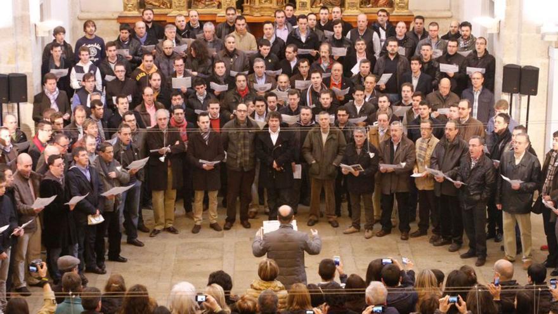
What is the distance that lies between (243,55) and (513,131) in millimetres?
5322

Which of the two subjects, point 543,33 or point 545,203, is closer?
point 545,203

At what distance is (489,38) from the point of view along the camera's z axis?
66.2 ft

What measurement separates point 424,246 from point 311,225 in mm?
1771

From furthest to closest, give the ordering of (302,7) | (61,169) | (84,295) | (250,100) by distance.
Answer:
(302,7) → (250,100) → (61,169) → (84,295)

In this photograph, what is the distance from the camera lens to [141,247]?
16.6 meters

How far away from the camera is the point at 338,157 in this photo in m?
17.0

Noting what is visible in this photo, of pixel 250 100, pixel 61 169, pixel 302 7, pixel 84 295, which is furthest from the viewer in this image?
pixel 302 7

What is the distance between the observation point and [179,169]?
16984 mm

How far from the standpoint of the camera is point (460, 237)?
16.4m

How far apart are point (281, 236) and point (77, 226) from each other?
10.8ft

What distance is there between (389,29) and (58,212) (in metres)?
8.11

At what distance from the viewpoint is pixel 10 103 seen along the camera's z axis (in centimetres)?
1850

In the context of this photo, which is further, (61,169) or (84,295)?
(61,169)

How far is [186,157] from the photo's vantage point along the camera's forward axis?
1705 centimetres

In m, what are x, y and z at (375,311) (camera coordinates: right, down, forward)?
(0.86, 1.39, 10.73)

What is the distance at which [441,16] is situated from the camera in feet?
75.4

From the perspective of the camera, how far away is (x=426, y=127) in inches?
646

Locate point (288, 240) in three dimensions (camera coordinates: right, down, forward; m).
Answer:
(0.10, 0.90, 12.99)

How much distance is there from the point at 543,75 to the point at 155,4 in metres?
7.98

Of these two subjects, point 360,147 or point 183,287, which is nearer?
point 183,287

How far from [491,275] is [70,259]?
18.8 feet

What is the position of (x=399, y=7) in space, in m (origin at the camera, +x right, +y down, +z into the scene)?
(2.31, -2.85, 22.86)
